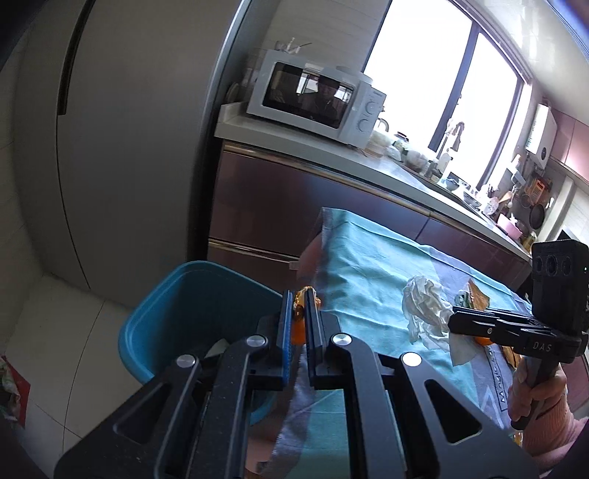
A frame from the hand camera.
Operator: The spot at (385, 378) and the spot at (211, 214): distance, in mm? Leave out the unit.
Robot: 648
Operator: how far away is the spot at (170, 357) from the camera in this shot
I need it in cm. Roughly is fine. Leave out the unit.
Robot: 28
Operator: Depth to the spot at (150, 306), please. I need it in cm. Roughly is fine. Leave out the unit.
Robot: 22
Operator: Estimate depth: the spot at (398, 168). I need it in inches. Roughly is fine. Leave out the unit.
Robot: 35
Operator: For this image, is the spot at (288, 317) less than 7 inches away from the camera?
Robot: Yes.
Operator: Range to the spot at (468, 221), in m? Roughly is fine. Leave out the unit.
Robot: 0.74
